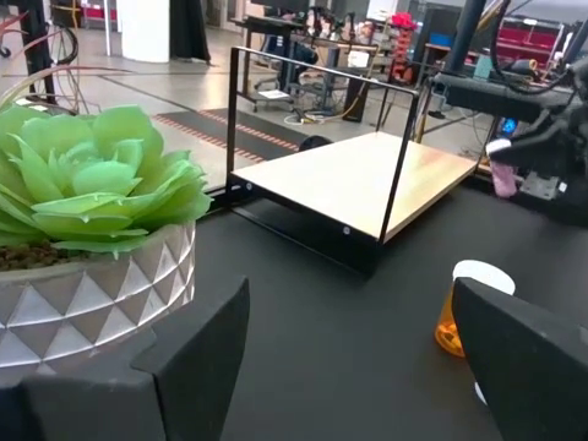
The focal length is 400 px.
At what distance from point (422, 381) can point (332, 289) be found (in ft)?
0.335

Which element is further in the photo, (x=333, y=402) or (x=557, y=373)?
(x=333, y=402)

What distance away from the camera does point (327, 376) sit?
249 mm

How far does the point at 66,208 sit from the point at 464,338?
11.6 cm

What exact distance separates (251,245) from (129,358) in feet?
1.011

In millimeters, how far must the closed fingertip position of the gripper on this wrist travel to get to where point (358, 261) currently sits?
257

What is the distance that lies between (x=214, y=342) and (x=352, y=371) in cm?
19.5

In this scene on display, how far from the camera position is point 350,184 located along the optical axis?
0.447 metres

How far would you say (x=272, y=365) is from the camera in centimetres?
25.4

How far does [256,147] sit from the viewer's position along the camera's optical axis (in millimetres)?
2485

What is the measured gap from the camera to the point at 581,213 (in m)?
0.556

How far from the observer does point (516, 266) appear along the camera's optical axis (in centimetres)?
42.5

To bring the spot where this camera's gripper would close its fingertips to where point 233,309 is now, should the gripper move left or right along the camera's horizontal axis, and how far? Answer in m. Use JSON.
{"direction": "left", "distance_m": 0.030}

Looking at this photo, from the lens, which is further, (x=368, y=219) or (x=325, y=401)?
(x=368, y=219)

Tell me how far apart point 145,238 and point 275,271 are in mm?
204

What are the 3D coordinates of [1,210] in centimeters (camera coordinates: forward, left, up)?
(12.9, 9.2, 0.3)

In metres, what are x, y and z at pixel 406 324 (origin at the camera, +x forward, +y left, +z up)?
(0.293, -0.084, -0.078)

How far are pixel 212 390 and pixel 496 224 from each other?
19.90 inches

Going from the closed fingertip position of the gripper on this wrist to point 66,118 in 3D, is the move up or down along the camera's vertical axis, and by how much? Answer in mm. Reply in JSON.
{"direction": "up", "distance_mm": 60}

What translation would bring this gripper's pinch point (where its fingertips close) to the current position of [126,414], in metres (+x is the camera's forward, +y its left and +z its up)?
(-0.057, 0.038, -0.005)

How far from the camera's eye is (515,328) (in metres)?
0.076

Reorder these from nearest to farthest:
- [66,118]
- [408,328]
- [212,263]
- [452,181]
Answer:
1. [66,118]
2. [408,328]
3. [212,263]
4. [452,181]

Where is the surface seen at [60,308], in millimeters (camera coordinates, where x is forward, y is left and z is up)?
(135, 77, -29)

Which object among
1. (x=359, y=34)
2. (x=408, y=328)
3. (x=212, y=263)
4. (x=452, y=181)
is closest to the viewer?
(x=408, y=328)

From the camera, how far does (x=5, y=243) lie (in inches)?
5.15

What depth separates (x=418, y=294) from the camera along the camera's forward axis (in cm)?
32.4

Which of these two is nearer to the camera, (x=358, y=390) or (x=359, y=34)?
(x=358, y=390)
